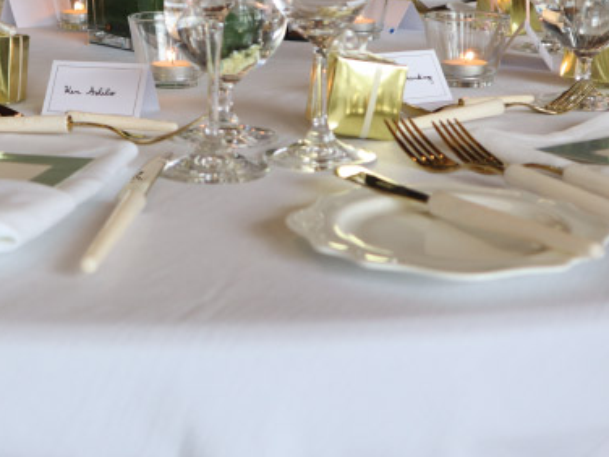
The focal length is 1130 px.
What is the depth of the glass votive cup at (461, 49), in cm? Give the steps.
Opposite edges: (424, 29), (510, 29)
Real size: about 10.6 cm
Size in pixels = 510 - 424 = 86 px
Distance = focal length * real size / size in pixels = 1130 * 10.6 / 86 = 139.3 cm
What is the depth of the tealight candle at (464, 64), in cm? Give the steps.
Opposite edges: (446, 73), (485, 60)
Real size: about 5.1 cm
Size in pixels = sqrt((485 - 446)^2 + (73 - 60)^2) = 41 px
Distance = focal length * real size / size in pixels = 1130 * 5.1 / 41 = 140.6 cm
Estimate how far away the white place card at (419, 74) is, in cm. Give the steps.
Opposite edges: (381, 55), (452, 100)
Real size: about 9.6 cm
Size in pixels = sqrt((452 - 381)^2 + (100 - 55)^2) = 84 px
Distance = focal length * real size / size in pixels = 1130 * 9.6 / 84 = 129.1 cm
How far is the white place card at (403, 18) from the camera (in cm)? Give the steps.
Opposite edges: (384, 22), (422, 22)
Real size: about 6.2 cm
Size in pixels = 422 - 384 = 38 px
Distance = focal length * real size / size in pixels = 1130 * 6.2 / 38 = 184.4 cm
